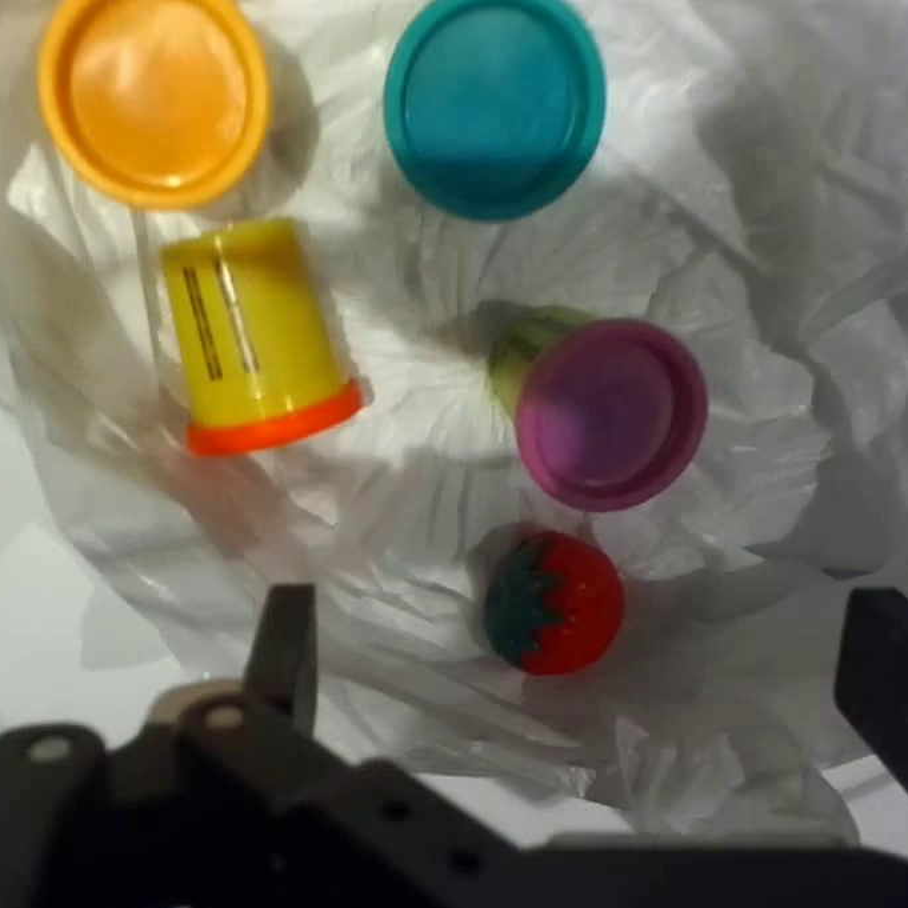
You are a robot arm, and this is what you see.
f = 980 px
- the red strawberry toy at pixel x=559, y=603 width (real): 4.4 centimetres.
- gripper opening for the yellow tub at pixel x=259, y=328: 4.0 centimetres.
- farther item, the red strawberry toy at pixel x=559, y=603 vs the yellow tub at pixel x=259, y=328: The red strawberry toy.
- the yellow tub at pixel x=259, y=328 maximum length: 5.8 centimetres.
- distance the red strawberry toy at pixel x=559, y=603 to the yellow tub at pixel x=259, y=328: 12.2 centimetres.
